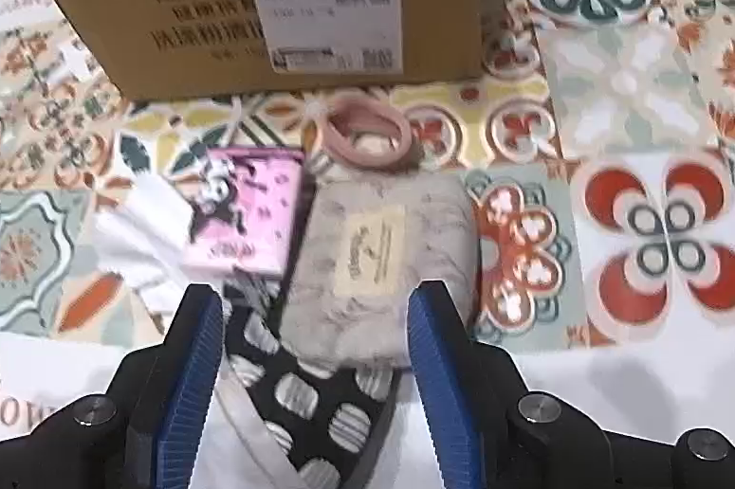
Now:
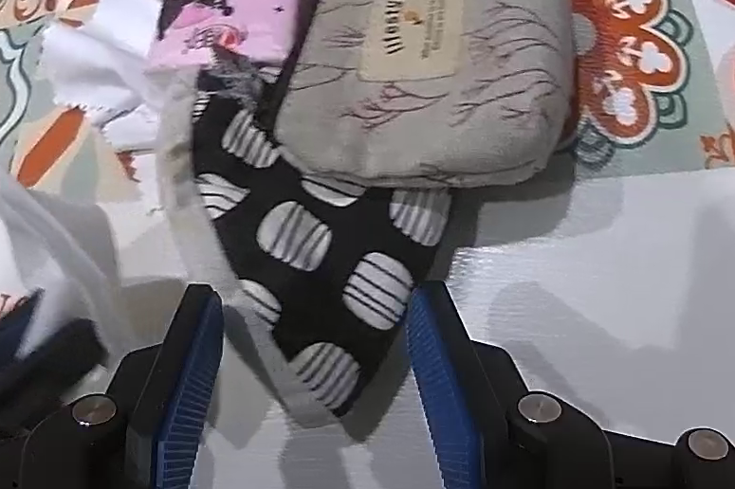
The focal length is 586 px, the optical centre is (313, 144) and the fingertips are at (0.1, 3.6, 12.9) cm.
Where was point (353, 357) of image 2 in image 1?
[336, 468]
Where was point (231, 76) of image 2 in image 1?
[247, 289]
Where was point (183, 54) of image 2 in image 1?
[209, 259]
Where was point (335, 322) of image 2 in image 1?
[324, 447]
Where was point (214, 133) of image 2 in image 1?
[238, 329]
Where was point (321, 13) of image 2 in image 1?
[306, 244]
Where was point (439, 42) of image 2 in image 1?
[386, 271]
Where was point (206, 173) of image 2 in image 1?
[234, 355]
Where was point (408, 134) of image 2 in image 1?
[365, 333]
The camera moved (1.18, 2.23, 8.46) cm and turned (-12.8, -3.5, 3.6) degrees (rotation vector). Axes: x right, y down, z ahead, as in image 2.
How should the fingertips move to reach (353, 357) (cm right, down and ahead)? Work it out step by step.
Same point in image 1: (336, 468)
Lens distortion: too large to triangulate
Estimated depth ~ 13.1 cm
Right of the camera ~ 0.9 cm
Down from the camera ~ 5.0 cm
Offset = (right, down, depth) - fingertips = (0.9, 5.0, 13.1) - (0.1, 3.6, 12.9) = (0.8, 1.4, 0.2) cm
Between the fingers? maybe
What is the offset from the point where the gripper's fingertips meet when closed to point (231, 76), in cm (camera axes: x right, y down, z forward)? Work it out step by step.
Same point in image 1: (247, 289)
Lens distortion: too large to triangulate
Estimated depth ~ 16.1 cm
Right of the camera = (x - centre x) * depth / focal length = (231 - 313) * 16.1 / 586 = -2.3 cm
Down from the camera = (y - centre y) * depth / focal length = (76 - 144) * 16.1 / 586 = -1.9 cm
Offset = (right, down, depth) - fingertips = (-2.3, -1.9, 16.1) - (0.1, 3.6, 12.9) = (-2.4, -5.5, 3.2) cm
Between the fingers? no
